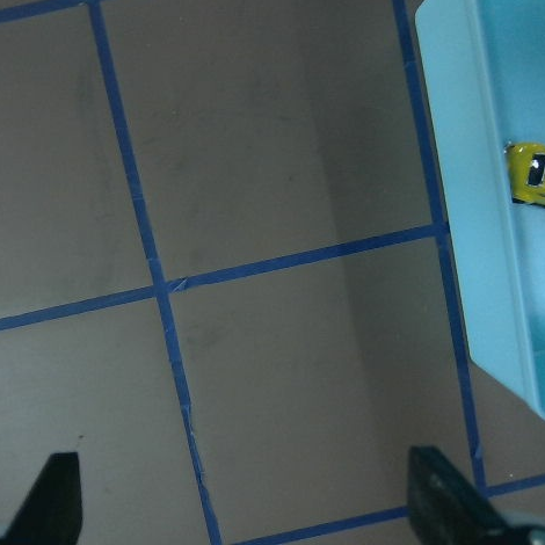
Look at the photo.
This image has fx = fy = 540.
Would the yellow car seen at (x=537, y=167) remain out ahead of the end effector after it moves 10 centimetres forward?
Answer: Yes.
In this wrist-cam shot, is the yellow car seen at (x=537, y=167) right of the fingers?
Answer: Yes.
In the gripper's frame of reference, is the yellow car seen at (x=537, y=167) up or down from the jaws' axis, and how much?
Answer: 10.6 centimetres up.
